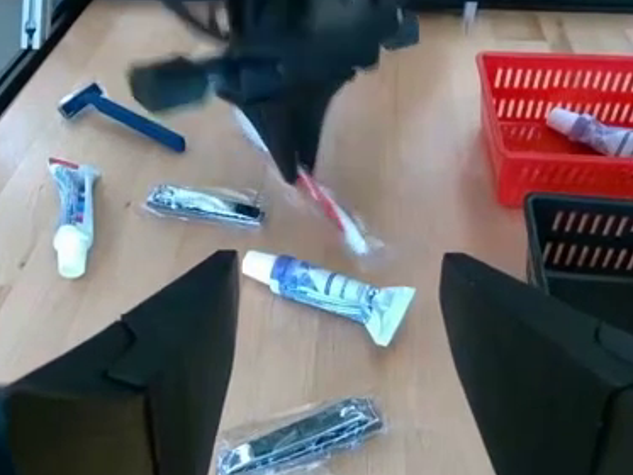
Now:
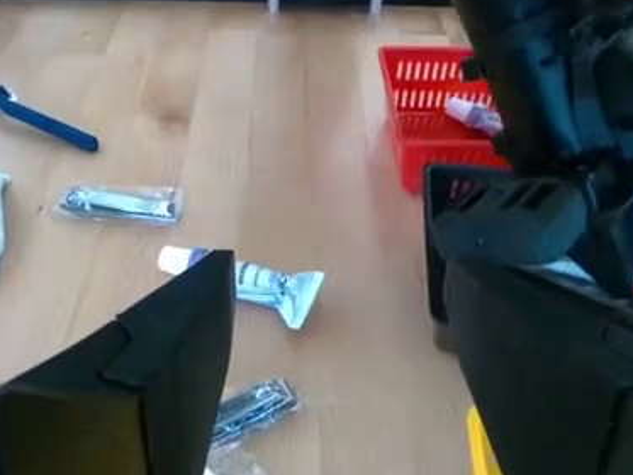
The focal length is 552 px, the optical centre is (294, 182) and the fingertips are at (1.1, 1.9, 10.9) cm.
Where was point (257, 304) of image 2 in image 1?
[340, 316]
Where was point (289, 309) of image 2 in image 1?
[376, 324]
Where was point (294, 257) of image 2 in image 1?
[384, 270]
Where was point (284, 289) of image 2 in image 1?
[372, 303]
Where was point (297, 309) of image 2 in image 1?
[385, 325]
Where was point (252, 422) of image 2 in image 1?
[334, 441]
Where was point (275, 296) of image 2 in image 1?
[362, 309]
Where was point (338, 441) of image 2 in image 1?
[425, 470]
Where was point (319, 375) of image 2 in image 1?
[408, 397]
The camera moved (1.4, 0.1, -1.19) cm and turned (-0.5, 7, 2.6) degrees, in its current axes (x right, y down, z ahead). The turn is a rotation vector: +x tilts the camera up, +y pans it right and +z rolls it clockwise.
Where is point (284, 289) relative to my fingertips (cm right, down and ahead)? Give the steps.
In image 1: (372, 303)
Lens distortion: small
Without the rotation = (372, 303) rotated by (0.5, -7, -2.6) degrees = (309, 295)
Disparity in x = 309 - 284 = 25 px
Pixels from centre = 309 - 294 = 15 px
Depth = (focal length · move right - pixels from centre · move ahead) / disparity = (552 · 1.4 - 15 · (-1.19)) / 25 = (772.8 - (-17.85)) / 25 = 790.65 / 25 = 31.6 cm
Right of the camera = (x - centre x) · depth / focal length = (284 - 294) · 31.6 / 552 = -0.6 cm
Down from the camera = (y - centre y) · depth / focal length = (289 - 182) · 31.6 / 552 = 6.1 cm
Offset = (right, down, depth) - fingertips = (-0.6, 6.1, 31.6) - (1.1, 1.9, 10.9) = (-1.7, 4.2, 20.7) cm
Between the fingers? no
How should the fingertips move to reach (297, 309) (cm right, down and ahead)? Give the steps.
In image 1: (385, 325)
Lens distortion: small
Without the rotation = (385, 325) rotated by (0.5, -7, -2.6) degrees = (323, 315)
Disparity in x = 323 - 297 = 26 px
Pixels from centre = 323 - 294 = 29 px
Depth = (focal length · move right - pixels from centre · move ahead) / disparity = (552 · 1.4 - 29 · (-1.19)) / 26 = (772.8 - (-34.51)) / 26 = 807.31 / 26 = 31.1 cm
Right of the camera = (x - centre x) · depth / focal length = (297 - 294) · 31.1 / 552 = 0.2 cm
Down from the camera = (y - centre y) · depth / focal length = (309 - 182) · 31.1 / 552 = 7.2 cm
Offset = (right, down, depth) - fingertips = (0.2, 7.2, 31.1) - (1.1, 1.9, 10.9) = (-0.9, 5.3, 20.2) cm
Between the fingers? no
